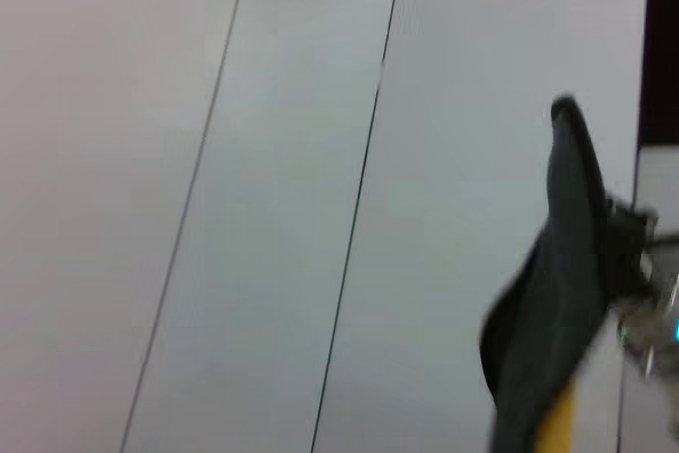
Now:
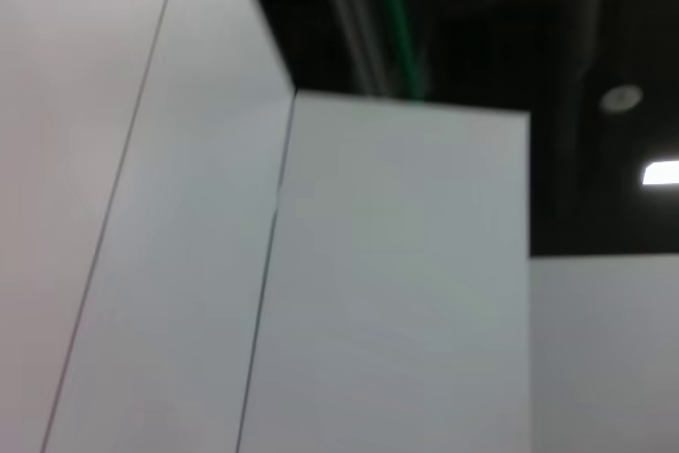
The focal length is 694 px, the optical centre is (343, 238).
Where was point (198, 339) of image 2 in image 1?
[310, 179]
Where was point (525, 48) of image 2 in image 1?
out of view
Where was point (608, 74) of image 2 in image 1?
out of view
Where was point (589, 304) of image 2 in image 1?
out of view
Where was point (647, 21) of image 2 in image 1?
out of view
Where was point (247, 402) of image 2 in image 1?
[354, 244]
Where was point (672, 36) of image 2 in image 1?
out of view
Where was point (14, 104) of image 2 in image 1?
out of view
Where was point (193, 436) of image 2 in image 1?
[305, 266]
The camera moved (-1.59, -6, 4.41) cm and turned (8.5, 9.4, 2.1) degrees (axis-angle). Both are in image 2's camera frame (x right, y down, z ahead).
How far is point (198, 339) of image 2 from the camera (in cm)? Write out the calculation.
Same point in image 1: (310, 179)
Lens distortion: small
Corrected for the turn = (310, 179) rotated by (-8.5, -9.4, -2.1) degrees = (194, 286)
Disparity in y = 286 − 339 = -53 px
Pixels from centre = 286 − 238 = 48 px
Depth = (focal length × move down − pixels from centre × move ahead) ÷ disparity = (694 × (-6) − 48 × 4.41) ÷ (-53) = (-4164 − 211.68) ÷ (-53) = -4375.68 ÷ (-53) = 82.6 cm
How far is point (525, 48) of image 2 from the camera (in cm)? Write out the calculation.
Same point in image 1: out of view, so can't triangulate
Depth by eye ≈ 231.0 cm
